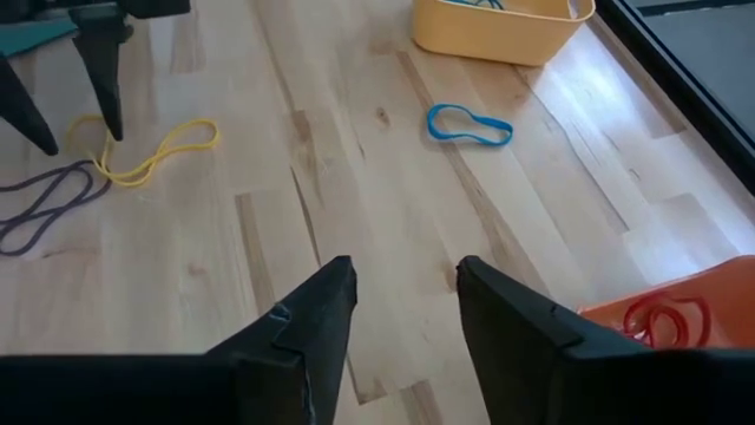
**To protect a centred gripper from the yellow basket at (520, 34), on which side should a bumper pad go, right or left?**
right

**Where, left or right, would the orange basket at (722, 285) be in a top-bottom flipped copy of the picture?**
right

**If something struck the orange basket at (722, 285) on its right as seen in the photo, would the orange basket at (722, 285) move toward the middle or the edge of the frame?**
the middle

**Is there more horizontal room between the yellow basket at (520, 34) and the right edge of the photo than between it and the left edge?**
no

